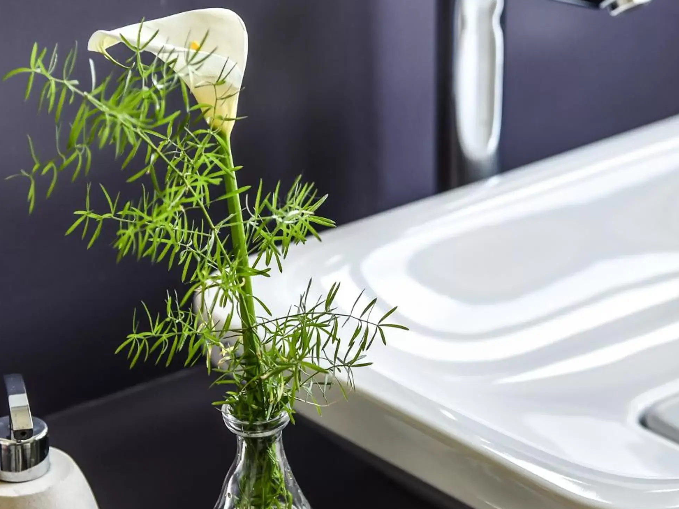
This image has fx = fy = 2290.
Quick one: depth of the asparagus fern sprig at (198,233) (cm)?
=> 112.2 centimeters
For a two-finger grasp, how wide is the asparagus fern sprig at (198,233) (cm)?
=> 12.3 centimeters
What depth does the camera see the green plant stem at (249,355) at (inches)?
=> 43.8 inches
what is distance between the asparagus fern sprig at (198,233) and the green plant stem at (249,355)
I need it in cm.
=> 6.6 centimeters
